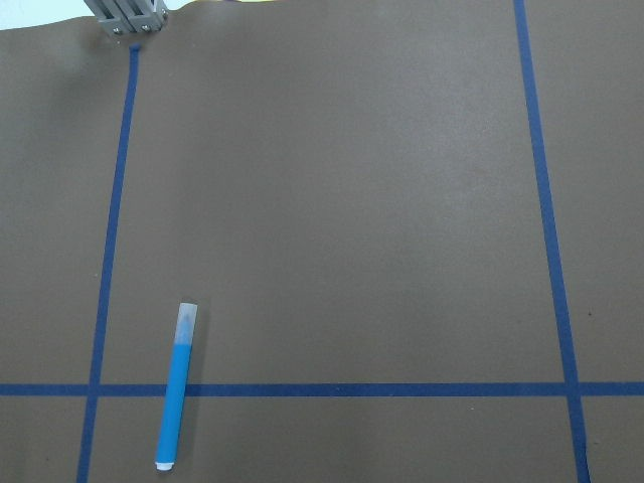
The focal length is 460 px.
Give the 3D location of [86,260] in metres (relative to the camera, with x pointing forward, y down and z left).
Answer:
(0.442, 0.019, 0.225)

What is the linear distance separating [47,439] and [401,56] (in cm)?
47.7

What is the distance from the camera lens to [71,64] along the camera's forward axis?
51.3cm

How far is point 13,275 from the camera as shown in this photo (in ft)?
1.469

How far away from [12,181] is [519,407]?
0.524 metres

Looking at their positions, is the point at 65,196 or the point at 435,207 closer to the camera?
the point at 435,207

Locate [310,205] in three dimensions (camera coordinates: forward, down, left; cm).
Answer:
(42.9, -3.1, 1.1)

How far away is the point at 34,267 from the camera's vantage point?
0.447m

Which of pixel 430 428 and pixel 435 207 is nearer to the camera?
pixel 430 428

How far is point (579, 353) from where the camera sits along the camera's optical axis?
0.363 meters

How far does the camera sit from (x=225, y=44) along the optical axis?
0.493 meters

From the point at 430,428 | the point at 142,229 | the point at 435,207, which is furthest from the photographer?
the point at 142,229

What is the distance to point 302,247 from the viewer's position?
1.372 feet

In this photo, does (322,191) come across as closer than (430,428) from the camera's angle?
No

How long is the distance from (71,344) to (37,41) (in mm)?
354

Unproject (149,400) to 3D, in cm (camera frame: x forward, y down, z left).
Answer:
(39.5, 13.7, 14.7)

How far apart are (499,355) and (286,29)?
14.97 inches

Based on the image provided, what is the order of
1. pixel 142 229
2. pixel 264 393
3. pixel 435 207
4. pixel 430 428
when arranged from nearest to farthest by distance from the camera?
pixel 430 428 < pixel 264 393 < pixel 435 207 < pixel 142 229

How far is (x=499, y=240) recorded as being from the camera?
39.6 centimetres

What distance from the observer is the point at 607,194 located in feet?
1.298

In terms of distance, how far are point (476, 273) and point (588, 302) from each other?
8.9 centimetres

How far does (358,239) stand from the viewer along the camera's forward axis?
413 mm
